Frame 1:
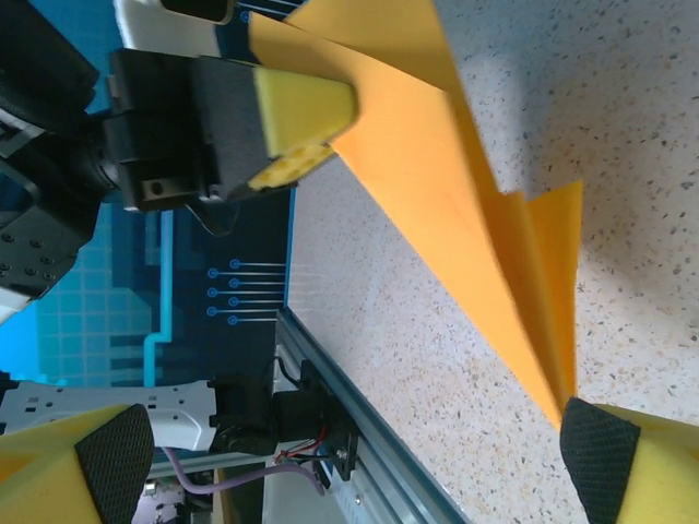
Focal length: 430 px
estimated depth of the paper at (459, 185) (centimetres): 15
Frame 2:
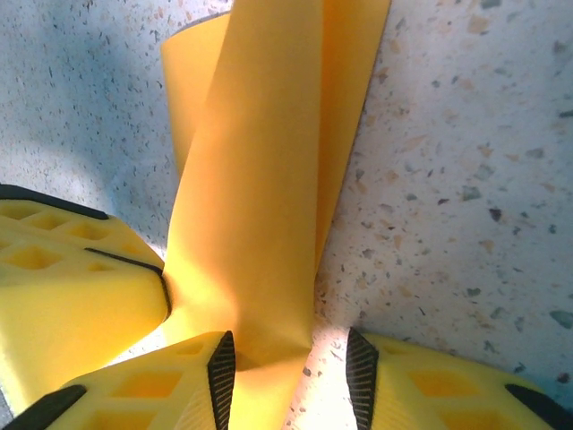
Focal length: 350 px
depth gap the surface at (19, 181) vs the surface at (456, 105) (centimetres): 22
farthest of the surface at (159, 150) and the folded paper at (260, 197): surface at (159, 150)
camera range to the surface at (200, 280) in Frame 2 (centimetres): 10
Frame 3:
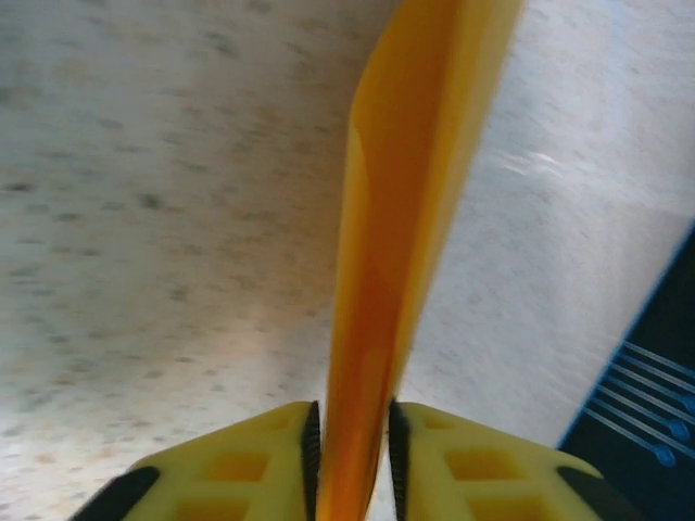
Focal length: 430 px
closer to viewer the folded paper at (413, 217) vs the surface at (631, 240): folded paper at (413, 217)
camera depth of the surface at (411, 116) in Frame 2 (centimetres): 7
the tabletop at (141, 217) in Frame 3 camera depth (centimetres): 9
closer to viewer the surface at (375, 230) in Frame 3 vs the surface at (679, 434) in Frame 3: surface at (375, 230) in Frame 3
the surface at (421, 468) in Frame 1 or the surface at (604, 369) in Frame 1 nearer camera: surface at (604, 369) in Frame 1
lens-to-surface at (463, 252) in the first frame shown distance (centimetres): 16
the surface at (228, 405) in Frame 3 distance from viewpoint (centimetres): 13
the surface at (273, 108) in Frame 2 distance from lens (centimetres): 8
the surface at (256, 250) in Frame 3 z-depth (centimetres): 12
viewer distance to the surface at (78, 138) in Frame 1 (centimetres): 23
